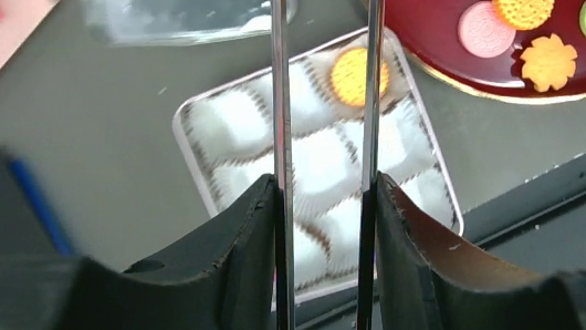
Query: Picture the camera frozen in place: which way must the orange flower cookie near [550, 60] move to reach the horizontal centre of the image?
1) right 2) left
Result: 2
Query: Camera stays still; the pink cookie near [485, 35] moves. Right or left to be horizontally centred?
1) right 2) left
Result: 2
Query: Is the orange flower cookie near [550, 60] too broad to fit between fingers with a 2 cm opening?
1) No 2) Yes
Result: 2
